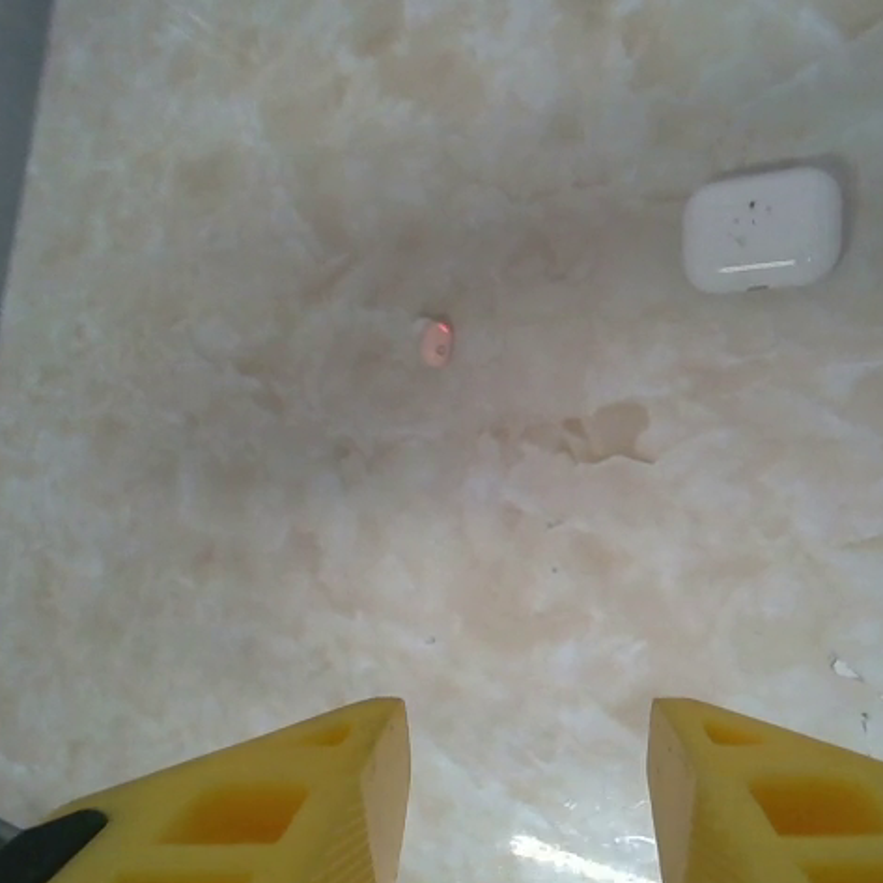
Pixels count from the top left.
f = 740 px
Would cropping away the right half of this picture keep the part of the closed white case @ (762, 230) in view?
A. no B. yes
A.
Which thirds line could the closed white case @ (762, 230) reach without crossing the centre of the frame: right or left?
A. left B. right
B.
